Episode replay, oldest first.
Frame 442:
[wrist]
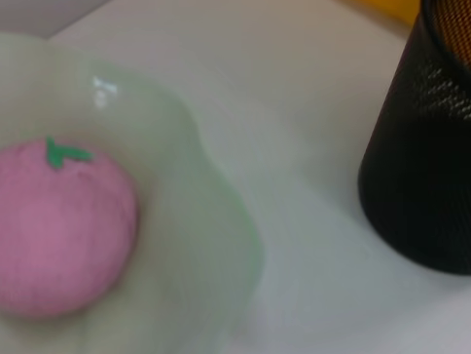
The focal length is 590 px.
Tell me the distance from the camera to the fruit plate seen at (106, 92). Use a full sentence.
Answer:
In this image, the depth of the fruit plate seen at (106, 92) is roughly 237 mm.
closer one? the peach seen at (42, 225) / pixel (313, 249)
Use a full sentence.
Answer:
Of pixel (313, 249) and the peach seen at (42, 225), the one nearer the lens is the peach seen at (42, 225).
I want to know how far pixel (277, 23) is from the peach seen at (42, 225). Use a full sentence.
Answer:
The estimated distance from the peach seen at (42, 225) to pixel (277, 23) is 188 mm.
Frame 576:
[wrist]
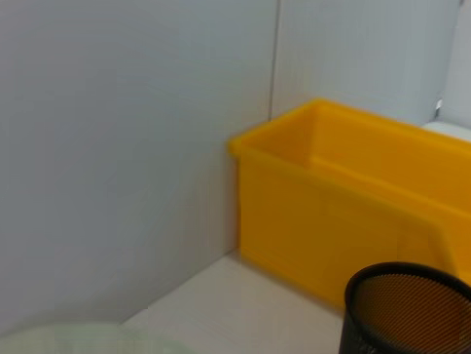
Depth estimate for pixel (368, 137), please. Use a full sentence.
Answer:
Pixel (368, 137) lies at roughly 555 mm from the camera.
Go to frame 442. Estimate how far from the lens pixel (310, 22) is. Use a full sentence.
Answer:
The camera is separated from pixel (310, 22) by 327 mm.
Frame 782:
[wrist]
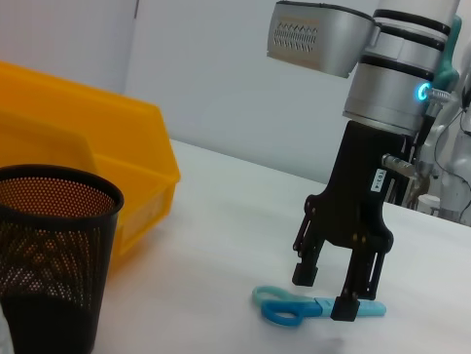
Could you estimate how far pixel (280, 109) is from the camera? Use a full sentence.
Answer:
The estimated depth of pixel (280, 109) from the camera is 860 mm.
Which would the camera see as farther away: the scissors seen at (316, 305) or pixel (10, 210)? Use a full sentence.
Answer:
Of the two, the scissors seen at (316, 305) and pixel (10, 210), the farther is the scissors seen at (316, 305).
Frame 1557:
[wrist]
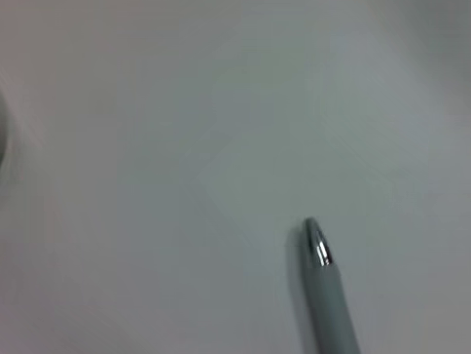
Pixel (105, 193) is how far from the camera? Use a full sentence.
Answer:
In this image, the depth of pixel (105, 193) is roughly 193 mm.
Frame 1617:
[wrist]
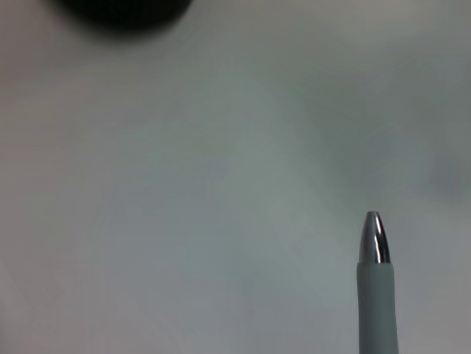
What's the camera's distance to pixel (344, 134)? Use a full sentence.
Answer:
The z-distance from the camera to pixel (344, 134) is 300 mm.
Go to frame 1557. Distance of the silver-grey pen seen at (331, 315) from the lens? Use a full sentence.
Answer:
The estimated depth of the silver-grey pen seen at (331, 315) from the camera is 200 mm.
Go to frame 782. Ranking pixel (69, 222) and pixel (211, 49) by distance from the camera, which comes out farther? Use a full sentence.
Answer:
Seen from the camera, of pixel (69, 222) and pixel (211, 49) the further one is pixel (211, 49).
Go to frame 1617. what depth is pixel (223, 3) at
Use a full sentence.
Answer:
The depth of pixel (223, 3) is 305 mm.
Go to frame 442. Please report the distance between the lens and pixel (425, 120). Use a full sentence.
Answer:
The distance from the camera to pixel (425, 120) is 196 mm.
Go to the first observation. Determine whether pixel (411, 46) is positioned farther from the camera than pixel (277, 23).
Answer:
nope
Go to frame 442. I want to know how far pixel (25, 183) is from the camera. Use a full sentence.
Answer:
Judging by eye, pixel (25, 183) is 196 mm from the camera.
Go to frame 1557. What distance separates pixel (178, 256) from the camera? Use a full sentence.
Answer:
Pixel (178, 256) appears at a camera distance of 196 mm.
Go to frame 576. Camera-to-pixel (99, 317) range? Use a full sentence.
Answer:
The z-distance from the camera to pixel (99, 317) is 448 mm.
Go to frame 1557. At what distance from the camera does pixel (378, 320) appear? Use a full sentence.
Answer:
Pixel (378, 320) sits 209 mm from the camera.
